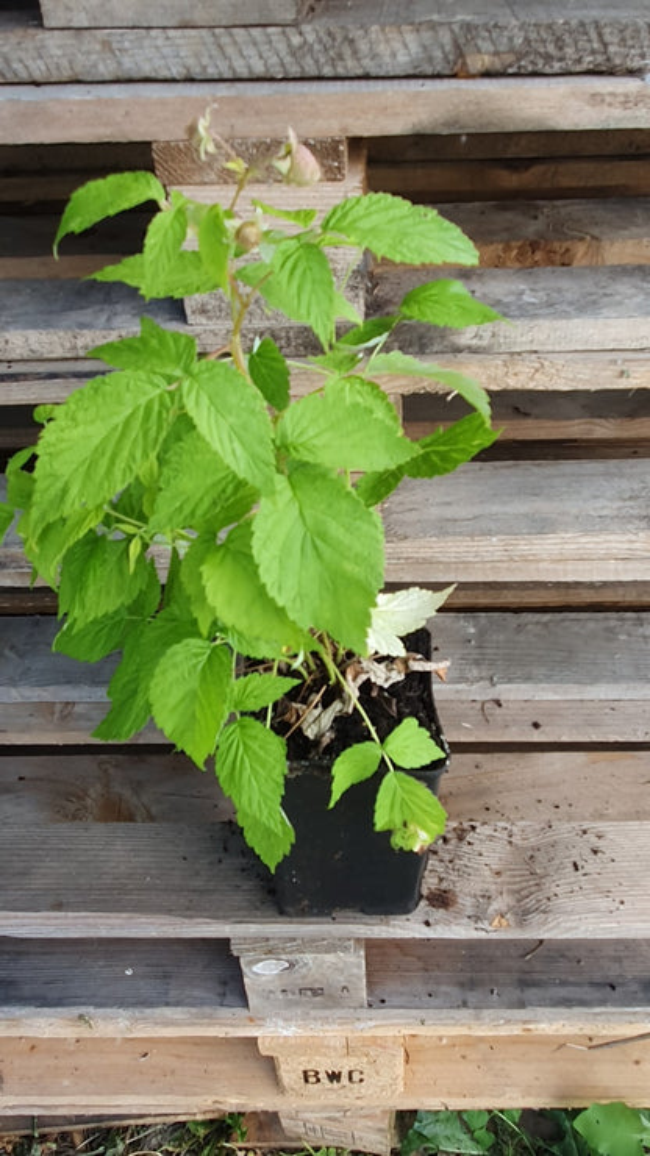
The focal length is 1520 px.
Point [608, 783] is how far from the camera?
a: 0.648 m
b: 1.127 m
b: 1.127 m
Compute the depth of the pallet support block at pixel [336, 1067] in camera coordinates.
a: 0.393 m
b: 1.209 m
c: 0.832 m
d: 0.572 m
b: 1.209 m
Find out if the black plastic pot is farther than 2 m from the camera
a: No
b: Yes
a: No
